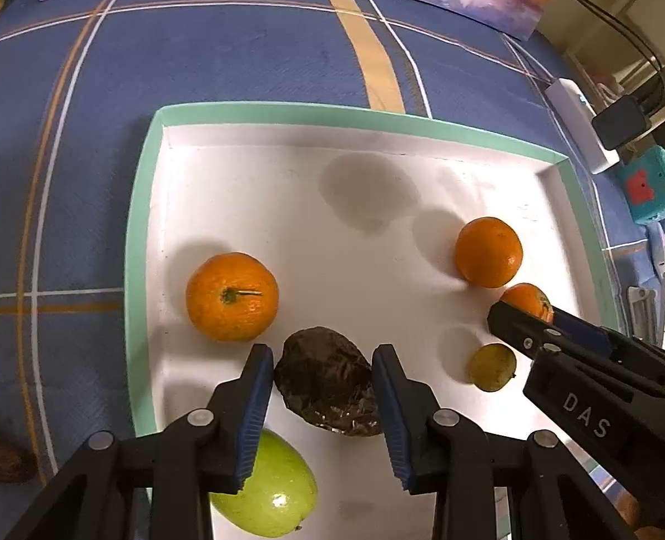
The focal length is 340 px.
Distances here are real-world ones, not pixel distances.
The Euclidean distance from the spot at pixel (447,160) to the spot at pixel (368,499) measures 20.0cm.
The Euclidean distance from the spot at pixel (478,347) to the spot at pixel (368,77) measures 18.1cm.
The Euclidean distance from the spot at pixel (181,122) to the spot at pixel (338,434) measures 16.0cm.
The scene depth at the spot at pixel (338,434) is 13.9cm.
